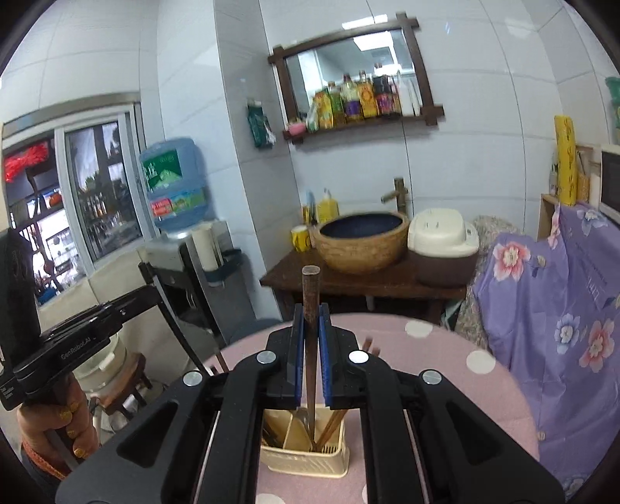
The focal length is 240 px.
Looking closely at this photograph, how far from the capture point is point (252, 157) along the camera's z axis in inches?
36.49

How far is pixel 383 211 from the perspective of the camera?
100.8 centimetres

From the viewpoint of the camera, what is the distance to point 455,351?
42.5cm

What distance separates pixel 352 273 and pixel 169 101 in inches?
47.73

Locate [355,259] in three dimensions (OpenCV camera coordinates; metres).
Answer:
(0.148, 0.030, 0.789)

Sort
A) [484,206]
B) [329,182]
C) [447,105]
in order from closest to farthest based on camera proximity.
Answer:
1. [447,105]
2. [484,206]
3. [329,182]

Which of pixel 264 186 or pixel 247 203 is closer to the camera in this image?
pixel 247 203

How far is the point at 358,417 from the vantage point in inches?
13.80

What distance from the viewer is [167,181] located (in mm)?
780

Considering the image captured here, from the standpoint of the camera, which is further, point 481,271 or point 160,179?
point 160,179

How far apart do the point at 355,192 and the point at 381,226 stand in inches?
9.37

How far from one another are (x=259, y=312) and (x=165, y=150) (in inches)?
34.72

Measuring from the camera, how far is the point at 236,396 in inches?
2.22

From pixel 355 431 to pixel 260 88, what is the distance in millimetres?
1293

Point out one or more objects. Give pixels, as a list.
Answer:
- brown chopstick (310, 349)

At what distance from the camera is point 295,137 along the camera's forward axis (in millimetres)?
1049

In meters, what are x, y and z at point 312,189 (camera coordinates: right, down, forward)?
(0.011, -0.319, 1.208)

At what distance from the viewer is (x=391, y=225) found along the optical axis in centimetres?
94.2
